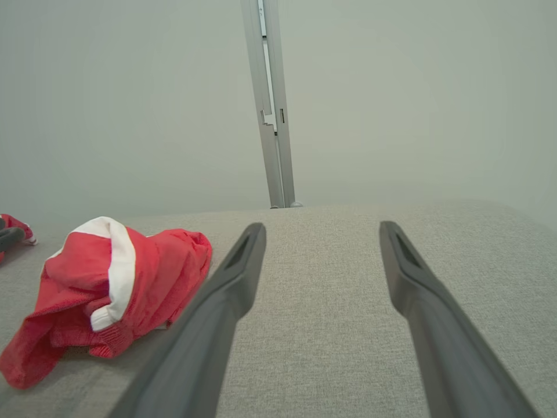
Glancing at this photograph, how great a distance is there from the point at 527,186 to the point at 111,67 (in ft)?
3.399

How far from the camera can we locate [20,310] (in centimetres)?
32.3

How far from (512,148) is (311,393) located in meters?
0.730

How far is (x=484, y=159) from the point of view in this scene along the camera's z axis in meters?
0.637

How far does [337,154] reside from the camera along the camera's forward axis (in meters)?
0.683

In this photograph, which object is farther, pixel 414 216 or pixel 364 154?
pixel 364 154

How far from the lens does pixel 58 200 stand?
82.4 cm

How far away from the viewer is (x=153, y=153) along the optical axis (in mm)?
741

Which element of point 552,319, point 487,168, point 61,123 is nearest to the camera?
point 552,319

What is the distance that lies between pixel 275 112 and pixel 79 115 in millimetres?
472

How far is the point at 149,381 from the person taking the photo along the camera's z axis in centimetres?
5.9

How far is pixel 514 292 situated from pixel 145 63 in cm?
78.8

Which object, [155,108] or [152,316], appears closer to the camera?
[152,316]

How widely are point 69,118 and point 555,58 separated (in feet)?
3.682

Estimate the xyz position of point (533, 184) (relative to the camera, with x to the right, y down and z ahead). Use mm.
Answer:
(641, -61, 641)

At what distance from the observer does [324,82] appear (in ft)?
2.083

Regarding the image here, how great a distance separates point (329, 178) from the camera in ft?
2.318

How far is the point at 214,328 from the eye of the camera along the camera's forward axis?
0.235ft

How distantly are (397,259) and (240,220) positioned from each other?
384 millimetres

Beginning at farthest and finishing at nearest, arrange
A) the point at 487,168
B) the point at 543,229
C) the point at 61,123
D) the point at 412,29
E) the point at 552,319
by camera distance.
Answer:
1. the point at 61,123
2. the point at 487,168
3. the point at 412,29
4. the point at 543,229
5. the point at 552,319

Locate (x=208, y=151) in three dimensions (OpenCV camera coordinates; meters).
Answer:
(-0.169, -0.140, 0.723)

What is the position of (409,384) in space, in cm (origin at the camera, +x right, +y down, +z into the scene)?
(9.8, 13.2, 20.2)

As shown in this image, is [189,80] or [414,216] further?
[189,80]
